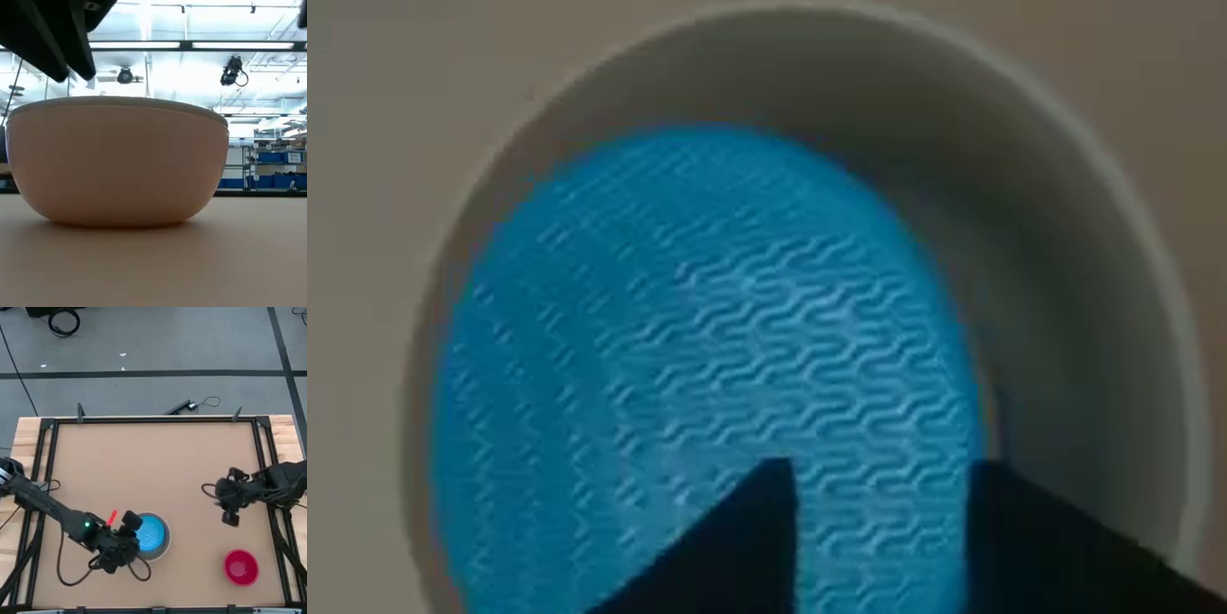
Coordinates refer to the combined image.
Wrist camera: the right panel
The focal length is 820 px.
Q: Determine if the end effector, advanced 6.3 cm along its pointing direction, would still be short of the small bright blue bowl at 690,380. Answer yes or no.
A: No.
Q: You're looking through the wrist camera. How would you move to aim straight at the small bright blue bowl at 690,380?
A: Left 3.3 cm, up 0.5 cm.
